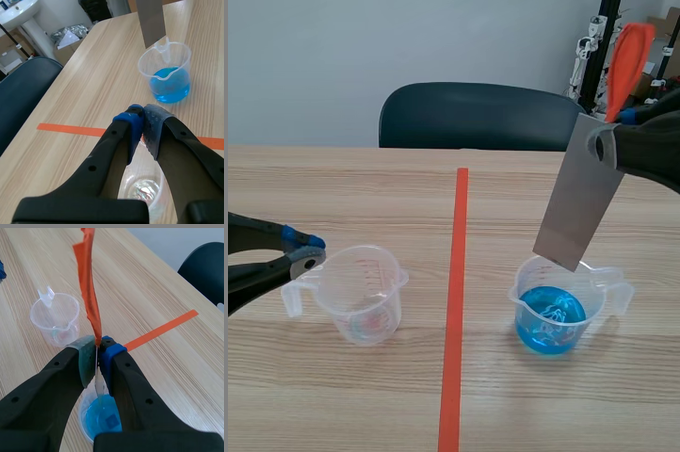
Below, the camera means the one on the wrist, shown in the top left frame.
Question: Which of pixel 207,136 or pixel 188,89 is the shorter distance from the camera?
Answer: pixel 207,136

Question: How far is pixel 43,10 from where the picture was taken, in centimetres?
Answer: 224.6 centimeters

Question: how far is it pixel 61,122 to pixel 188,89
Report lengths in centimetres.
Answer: 30.7 centimeters

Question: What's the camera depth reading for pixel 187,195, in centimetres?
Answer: 7.8 centimeters

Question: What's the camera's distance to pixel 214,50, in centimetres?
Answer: 40.0 centimeters

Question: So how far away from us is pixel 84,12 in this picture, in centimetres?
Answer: 242.1 centimeters

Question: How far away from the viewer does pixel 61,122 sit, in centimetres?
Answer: 46.4 centimeters

